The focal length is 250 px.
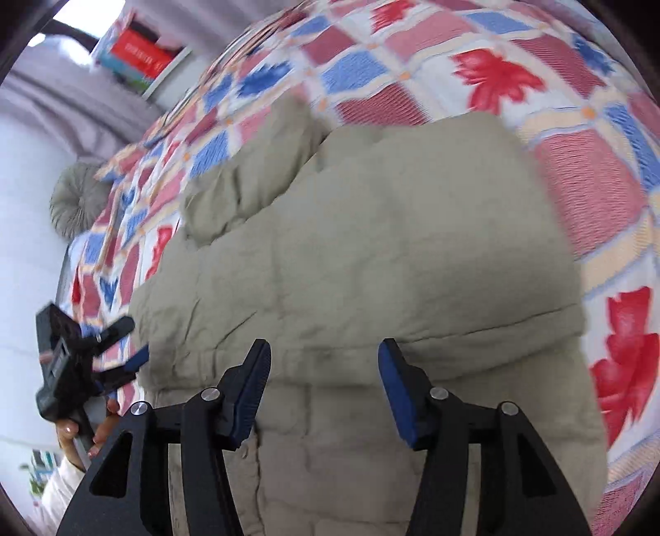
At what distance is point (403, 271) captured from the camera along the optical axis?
16.0cm

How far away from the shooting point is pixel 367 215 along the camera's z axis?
0.605 ft

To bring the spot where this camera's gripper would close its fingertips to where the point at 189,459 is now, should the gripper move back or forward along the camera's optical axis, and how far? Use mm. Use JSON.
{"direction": "back", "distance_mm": 81}

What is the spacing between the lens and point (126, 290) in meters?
0.479

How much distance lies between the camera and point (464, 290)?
13.8 cm

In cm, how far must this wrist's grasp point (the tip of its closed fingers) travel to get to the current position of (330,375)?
5.7

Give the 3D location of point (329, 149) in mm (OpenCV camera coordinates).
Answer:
(7, -132, 232)

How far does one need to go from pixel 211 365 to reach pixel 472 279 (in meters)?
0.246

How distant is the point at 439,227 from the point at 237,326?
190 millimetres

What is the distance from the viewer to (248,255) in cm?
23.7

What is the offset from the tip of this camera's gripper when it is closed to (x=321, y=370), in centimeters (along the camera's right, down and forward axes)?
(-0.3, 3.0, 5.0)

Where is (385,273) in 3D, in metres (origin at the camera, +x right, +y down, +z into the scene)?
(0.042, -0.005, 0.167)

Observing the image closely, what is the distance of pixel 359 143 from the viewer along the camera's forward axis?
218 mm

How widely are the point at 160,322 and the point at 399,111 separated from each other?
40.9cm

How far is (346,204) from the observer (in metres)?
0.197

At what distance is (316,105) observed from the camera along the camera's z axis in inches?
12.32

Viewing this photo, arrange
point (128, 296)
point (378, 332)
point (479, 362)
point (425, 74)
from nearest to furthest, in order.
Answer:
point (479, 362) < point (378, 332) < point (425, 74) < point (128, 296)

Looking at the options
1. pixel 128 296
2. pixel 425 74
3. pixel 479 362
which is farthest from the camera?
pixel 128 296

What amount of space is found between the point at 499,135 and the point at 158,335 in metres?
0.432

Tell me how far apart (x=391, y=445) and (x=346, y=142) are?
26.3 cm

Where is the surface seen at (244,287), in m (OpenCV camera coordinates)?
(-0.073, 0.006, 0.229)

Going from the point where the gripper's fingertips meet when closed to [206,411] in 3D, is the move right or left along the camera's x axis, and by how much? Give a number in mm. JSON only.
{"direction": "left", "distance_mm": 39}

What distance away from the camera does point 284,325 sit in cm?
20.0

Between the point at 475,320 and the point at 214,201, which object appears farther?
the point at 214,201

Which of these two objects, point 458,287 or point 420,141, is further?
point 420,141

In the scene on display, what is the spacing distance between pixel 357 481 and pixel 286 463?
0.209ft

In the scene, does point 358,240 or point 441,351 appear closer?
point 441,351
